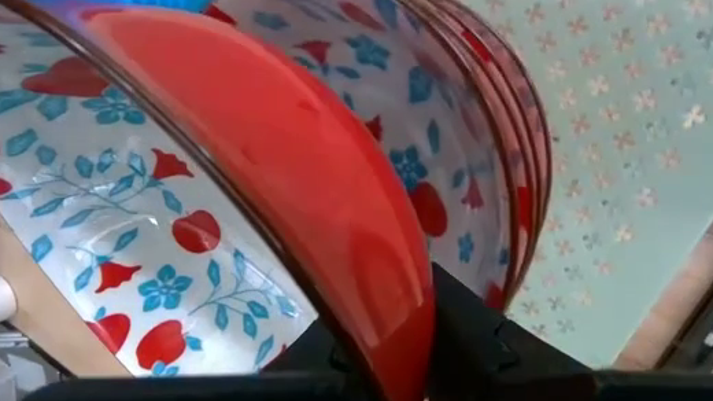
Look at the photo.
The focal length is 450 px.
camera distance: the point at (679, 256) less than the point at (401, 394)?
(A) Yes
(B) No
(B) No
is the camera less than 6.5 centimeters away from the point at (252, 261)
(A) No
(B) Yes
(A) No
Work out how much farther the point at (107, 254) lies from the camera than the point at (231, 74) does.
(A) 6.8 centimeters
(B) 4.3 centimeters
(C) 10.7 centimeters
(A) 6.8 centimeters
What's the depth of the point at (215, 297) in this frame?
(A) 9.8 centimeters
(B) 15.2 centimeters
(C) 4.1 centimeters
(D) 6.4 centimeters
(B) 15.2 centimeters
